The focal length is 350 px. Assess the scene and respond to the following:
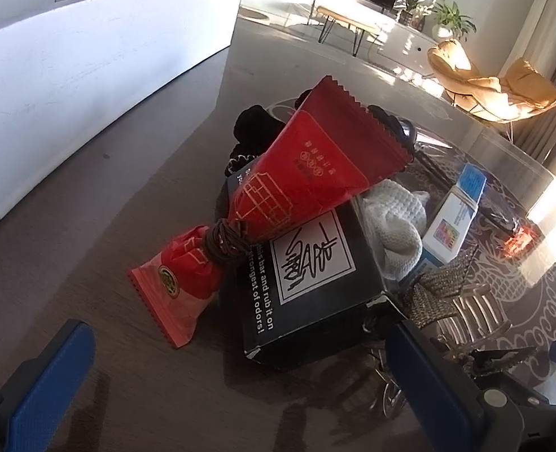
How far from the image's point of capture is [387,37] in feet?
7.83

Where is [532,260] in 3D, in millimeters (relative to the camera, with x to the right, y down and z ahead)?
(254, 35, 277)

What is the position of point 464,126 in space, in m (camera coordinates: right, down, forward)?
(0.296, -0.152, 0.478)

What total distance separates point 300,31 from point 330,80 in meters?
2.83

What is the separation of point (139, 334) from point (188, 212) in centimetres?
7.5

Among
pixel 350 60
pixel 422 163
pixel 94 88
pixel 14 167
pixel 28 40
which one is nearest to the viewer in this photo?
pixel 28 40

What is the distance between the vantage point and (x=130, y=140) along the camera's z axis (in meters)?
0.21

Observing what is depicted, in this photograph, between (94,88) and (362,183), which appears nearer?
(362,183)

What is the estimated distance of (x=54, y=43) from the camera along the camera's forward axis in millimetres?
125

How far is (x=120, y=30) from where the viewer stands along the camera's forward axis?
0.17 m

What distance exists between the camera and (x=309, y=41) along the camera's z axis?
52.7cm

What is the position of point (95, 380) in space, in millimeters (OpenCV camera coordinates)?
(-68, 60, 112)

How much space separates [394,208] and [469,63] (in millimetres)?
2383

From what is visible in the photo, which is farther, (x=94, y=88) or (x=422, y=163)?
(x=422, y=163)

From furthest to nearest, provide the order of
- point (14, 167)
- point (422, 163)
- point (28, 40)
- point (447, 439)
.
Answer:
point (422, 163) > point (14, 167) > point (28, 40) > point (447, 439)

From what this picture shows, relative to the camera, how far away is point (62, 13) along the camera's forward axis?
119mm

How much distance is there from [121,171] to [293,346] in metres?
0.14

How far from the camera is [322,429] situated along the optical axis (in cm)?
12.9

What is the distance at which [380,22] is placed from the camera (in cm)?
233.4

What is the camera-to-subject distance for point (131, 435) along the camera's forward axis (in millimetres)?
104

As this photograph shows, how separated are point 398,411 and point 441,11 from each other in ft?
9.87

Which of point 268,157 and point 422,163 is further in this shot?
point 422,163

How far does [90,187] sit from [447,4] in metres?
3.05
